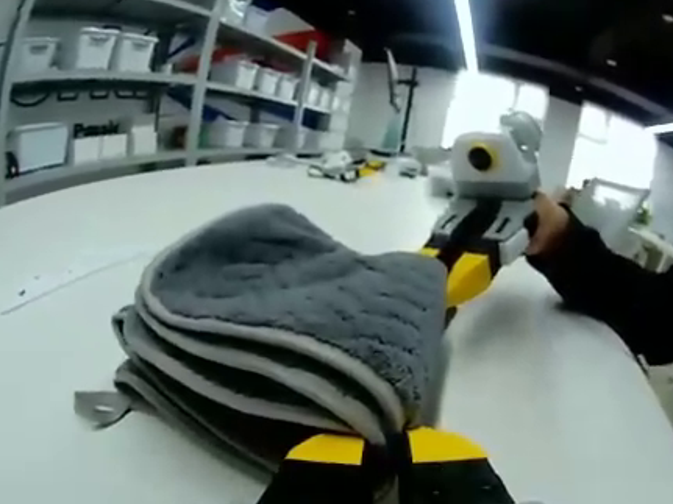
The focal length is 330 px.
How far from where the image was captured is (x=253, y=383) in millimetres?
117

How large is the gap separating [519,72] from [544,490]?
609.6 cm

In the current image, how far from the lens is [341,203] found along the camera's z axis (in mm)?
725

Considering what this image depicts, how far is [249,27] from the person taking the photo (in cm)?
235.0

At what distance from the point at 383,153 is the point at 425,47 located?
3.816 metres

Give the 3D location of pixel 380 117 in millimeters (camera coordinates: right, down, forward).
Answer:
(691, -2322, 5360)

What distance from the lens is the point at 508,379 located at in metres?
0.206

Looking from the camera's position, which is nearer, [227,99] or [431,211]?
[431,211]

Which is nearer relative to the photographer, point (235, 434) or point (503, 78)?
point (235, 434)

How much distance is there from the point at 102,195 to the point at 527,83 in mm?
6160

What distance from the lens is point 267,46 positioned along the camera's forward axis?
9.000 ft

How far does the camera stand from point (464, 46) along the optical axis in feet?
11.913

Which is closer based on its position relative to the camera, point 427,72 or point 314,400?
point 314,400

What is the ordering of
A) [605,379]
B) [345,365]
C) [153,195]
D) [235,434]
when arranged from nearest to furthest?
[345,365] < [235,434] < [605,379] < [153,195]

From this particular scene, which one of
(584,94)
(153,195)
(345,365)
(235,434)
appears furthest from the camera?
(584,94)

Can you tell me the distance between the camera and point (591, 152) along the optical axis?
4370mm

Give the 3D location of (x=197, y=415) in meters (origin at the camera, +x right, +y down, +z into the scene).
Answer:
(-0.066, 0.072, 0.128)

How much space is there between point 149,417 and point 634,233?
4730 mm

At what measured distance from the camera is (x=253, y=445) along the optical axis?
120 millimetres

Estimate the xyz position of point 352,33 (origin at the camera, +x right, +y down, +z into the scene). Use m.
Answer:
(0.120, -3.435, 4.391)

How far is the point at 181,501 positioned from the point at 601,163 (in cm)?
652.8

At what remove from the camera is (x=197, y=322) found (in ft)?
0.399

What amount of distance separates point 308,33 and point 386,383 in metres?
5.077
